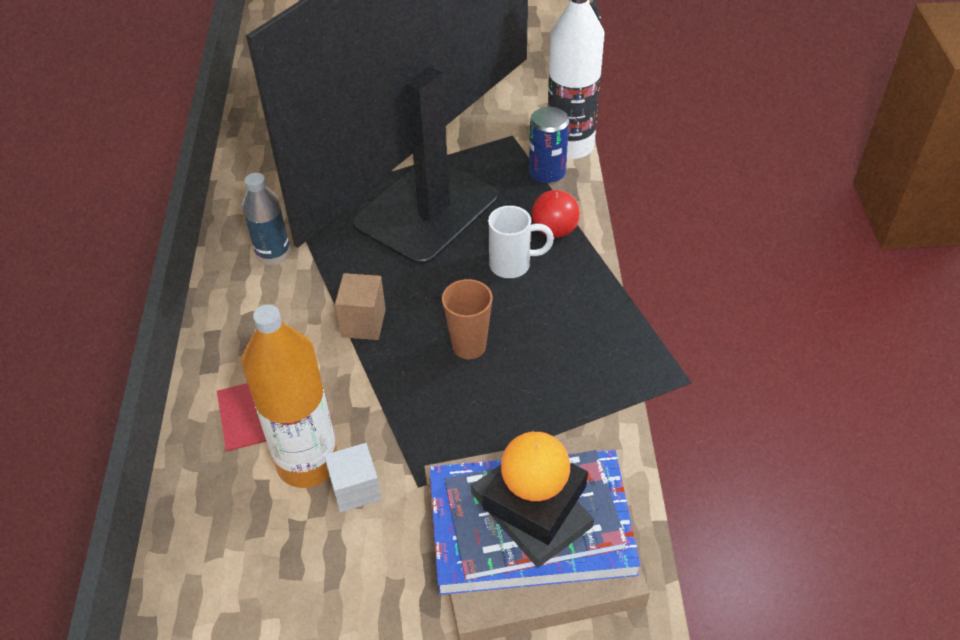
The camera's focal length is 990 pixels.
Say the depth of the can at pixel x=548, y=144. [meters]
1.67m
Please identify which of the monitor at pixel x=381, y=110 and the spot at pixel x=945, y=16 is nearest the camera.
The monitor at pixel x=381, y=110
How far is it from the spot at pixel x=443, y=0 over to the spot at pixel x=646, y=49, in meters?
1.71m
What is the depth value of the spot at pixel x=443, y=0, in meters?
1.46m
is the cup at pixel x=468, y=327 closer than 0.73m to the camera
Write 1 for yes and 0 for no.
0
